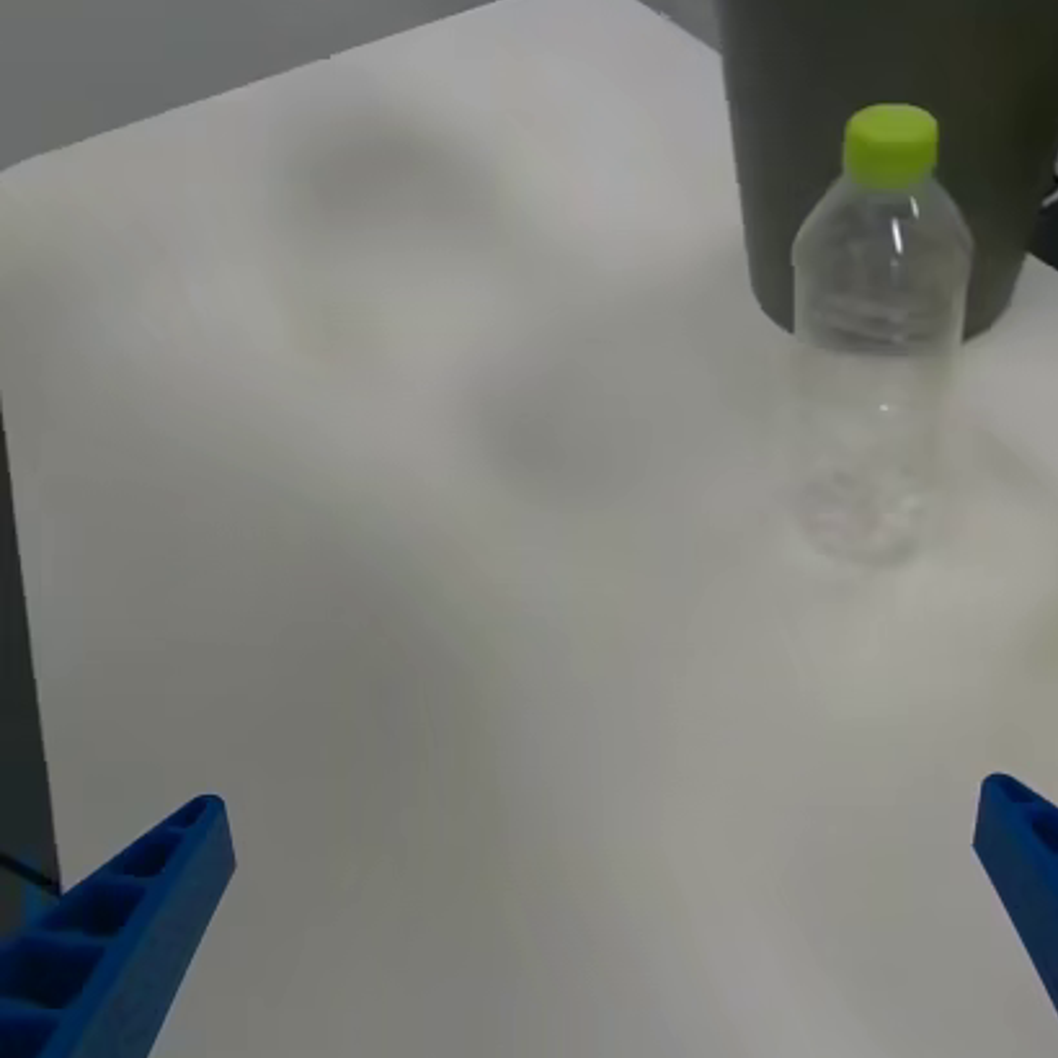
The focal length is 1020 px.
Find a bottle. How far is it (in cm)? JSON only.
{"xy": [883, 375], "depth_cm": 38.9}
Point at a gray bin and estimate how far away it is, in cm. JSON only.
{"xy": [914, 21], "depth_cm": 41.3}
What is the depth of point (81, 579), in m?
0.53
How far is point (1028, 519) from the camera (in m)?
0.48
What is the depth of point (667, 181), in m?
0.72
